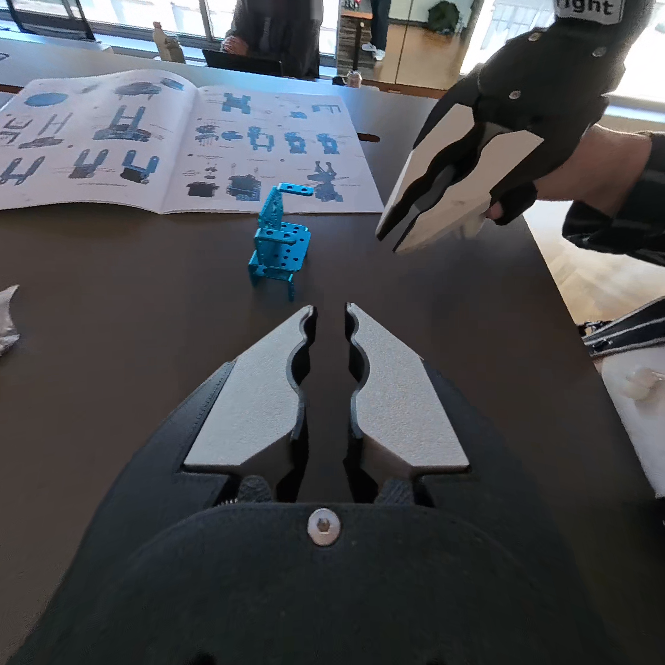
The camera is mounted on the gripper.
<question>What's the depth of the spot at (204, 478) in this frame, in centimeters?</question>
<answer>6.2 cm</answer>
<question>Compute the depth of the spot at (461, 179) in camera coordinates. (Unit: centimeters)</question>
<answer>17.8 cm</answer>
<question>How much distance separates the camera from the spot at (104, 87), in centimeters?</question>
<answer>35.1 cm</answer>
